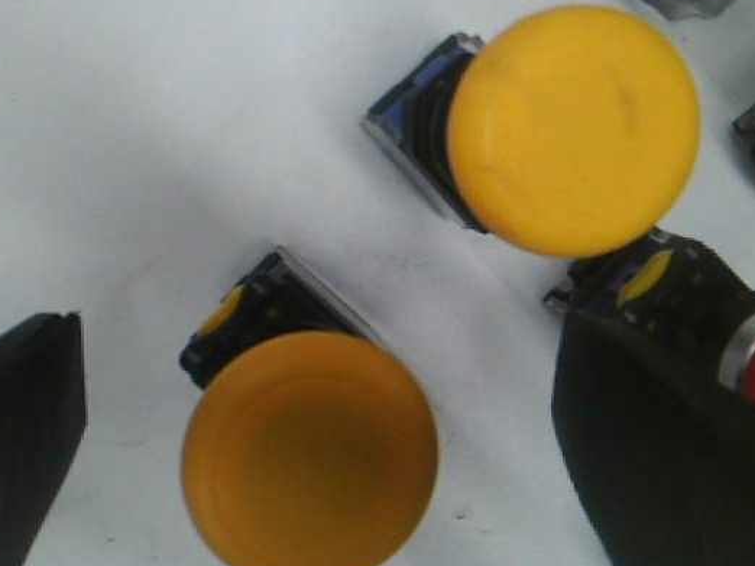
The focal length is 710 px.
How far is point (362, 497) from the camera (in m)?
0.105
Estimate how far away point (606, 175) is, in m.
0.106
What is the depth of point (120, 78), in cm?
17.0
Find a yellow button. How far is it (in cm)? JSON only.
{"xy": [573, 133], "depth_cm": 10.5}
